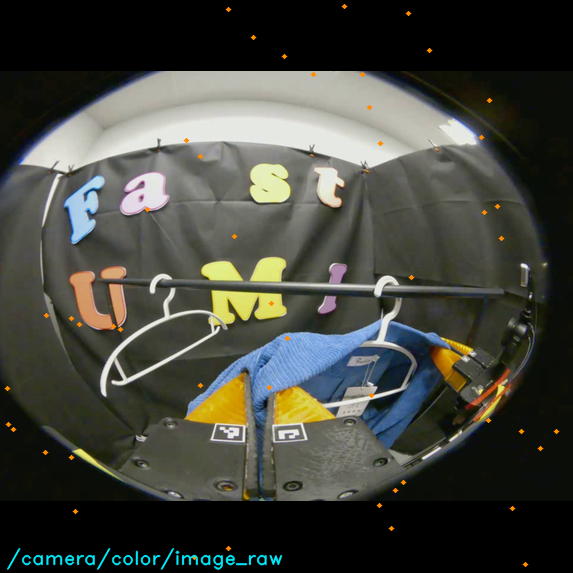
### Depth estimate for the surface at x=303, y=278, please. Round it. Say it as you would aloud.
Eighty-four centimetres

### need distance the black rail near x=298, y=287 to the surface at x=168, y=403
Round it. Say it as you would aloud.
One hundred two centimetres

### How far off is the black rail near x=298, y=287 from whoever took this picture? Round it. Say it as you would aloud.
Twenty-two centimetres

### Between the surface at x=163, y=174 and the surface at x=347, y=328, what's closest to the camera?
The surface at x=163, y=174

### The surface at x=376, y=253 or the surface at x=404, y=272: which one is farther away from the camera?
The surface at x=376, y=253

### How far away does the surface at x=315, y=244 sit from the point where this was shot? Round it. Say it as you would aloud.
Eighty-four centimetres

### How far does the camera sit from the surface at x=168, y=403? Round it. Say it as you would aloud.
Sixty-seven centimetres

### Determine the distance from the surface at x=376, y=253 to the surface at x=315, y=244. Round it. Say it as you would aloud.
Thirty-seven centimetres

